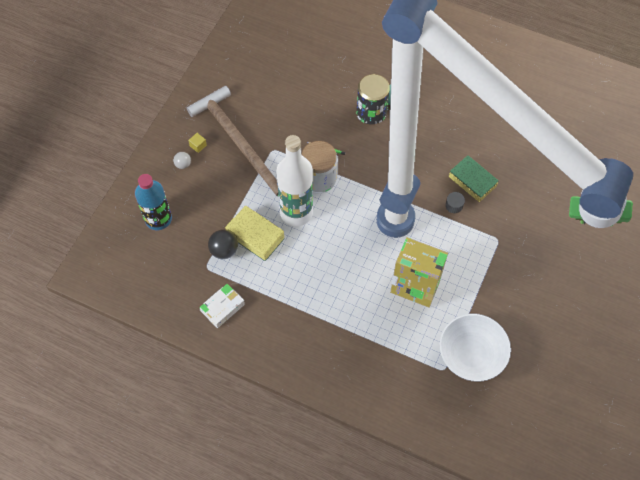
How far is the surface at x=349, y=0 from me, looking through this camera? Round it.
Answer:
~2.4 m.
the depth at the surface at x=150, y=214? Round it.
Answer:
~2.0 m.
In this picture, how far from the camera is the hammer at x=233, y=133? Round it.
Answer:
~2.2 m.
